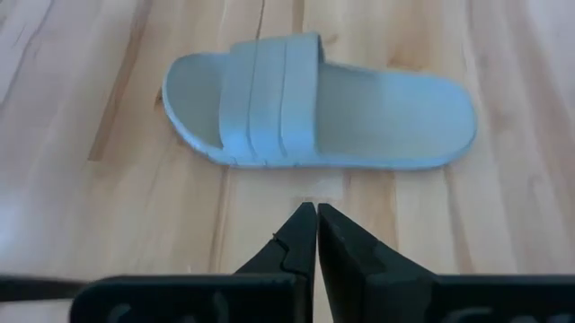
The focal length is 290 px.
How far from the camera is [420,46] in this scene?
342 mm

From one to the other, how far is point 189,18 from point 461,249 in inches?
15.24

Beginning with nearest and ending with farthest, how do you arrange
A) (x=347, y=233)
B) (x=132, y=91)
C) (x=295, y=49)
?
1. (x=347, y=233)
2. (x=295, y=49)
3. (x=132, y=91)

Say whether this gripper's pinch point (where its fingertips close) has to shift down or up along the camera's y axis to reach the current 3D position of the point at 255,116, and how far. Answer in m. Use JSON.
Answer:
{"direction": "up", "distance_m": 0.053}

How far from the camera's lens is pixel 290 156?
0.712 feet

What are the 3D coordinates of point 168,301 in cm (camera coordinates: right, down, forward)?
(-1.5, 1.7, 3.5)

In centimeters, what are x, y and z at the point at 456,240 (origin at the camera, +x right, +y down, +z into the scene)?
(14.5, 6.7, 25.2)

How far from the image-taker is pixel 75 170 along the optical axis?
0.855ft

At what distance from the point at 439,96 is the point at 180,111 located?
0.219 meters

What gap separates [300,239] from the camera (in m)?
0.074

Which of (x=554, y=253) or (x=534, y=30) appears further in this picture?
(x=534, y=30)

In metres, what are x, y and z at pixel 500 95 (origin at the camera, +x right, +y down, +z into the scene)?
(0.229, -0.075, 0.313)

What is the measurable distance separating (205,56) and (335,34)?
0.567 feet

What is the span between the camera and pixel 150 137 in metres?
0.280

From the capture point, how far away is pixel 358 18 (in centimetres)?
36.8

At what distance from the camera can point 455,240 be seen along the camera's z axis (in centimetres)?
25.2

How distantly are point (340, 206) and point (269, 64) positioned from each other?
0.441 feet

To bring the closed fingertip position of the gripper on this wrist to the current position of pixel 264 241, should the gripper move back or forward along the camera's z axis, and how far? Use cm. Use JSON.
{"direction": "forward", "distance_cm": 13.3}

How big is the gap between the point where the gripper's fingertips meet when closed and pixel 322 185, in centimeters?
15.9

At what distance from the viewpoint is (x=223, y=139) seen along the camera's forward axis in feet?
0.706

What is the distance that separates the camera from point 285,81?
0.691 feet

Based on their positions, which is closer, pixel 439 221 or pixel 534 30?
pixel 439 221

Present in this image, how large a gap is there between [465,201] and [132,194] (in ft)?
0.991

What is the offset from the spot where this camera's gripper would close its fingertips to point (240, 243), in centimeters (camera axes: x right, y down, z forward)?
(-5.1, 4.7, 13.1)

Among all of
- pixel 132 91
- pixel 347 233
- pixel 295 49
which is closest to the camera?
pixel 347 233

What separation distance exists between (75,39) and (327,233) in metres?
0.390

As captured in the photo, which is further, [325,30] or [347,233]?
[325,30]
